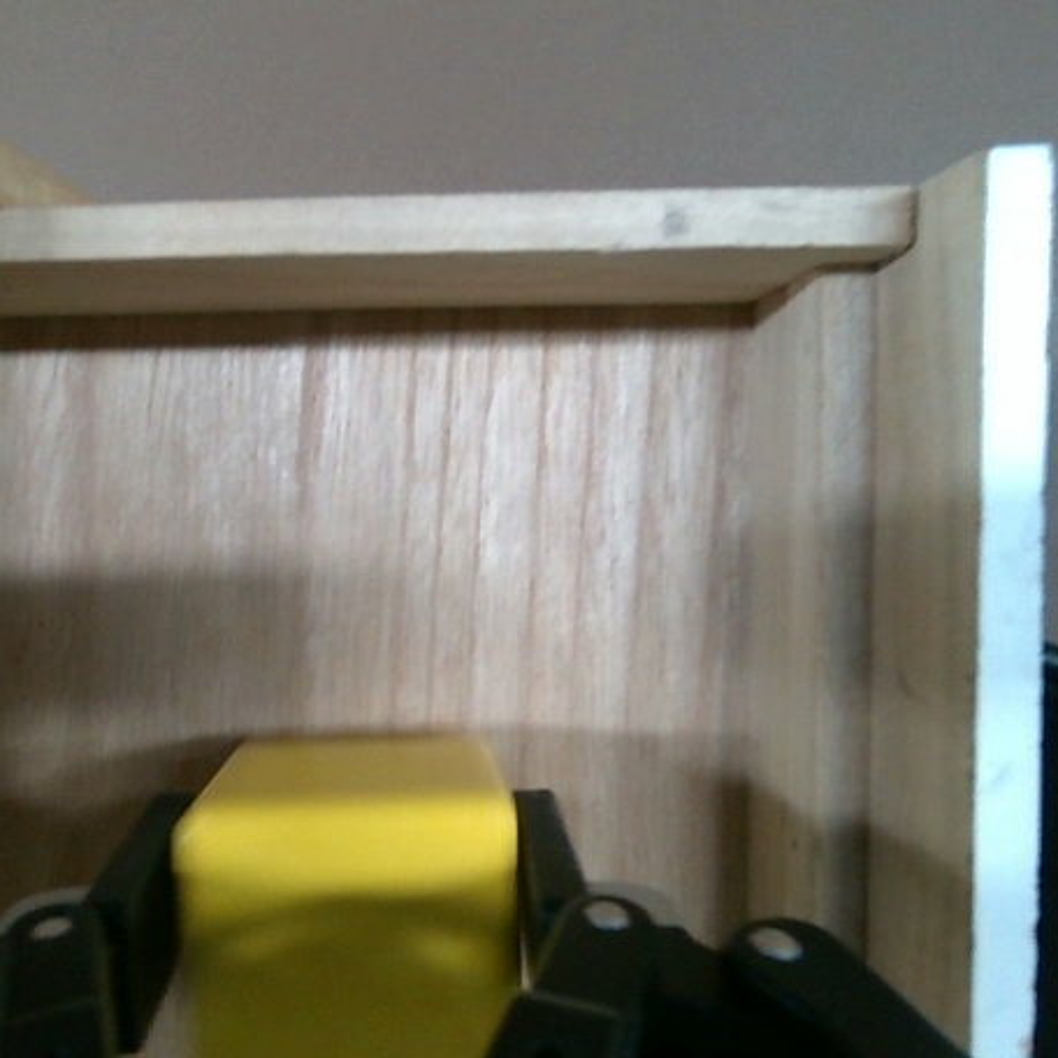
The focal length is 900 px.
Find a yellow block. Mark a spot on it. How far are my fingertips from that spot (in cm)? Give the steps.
Where the fingertips would meet: at (352, 831), depth ≈ 16.4 cm
Yellow block: at (342, 861), depth ≈ 12.8 cm
Ahead = object depth - fingertip depth = 12.8 - 16.4 = -3.6 cm
Right of the fingertips ≈ 0.1 cm
Down from the fingertips ≈ -0.9 cm
Distance = √(ahead² + right² + down²) = √((-3.6)² + 0.1² + (-0.9)²) = 3.7 cm
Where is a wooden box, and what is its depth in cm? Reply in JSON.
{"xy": [646, 488], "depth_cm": 18.7}
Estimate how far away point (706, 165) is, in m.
0.30
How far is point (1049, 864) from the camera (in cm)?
15.9
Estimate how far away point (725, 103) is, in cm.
29.4
